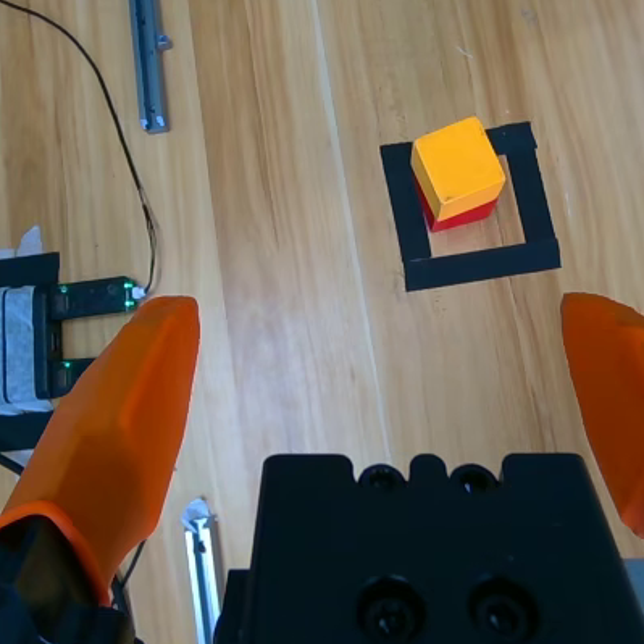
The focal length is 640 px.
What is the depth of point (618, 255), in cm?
41.2
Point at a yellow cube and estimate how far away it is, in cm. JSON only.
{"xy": [459, 170], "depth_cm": 34.3}
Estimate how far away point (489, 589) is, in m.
0.068
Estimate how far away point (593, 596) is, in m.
0.065
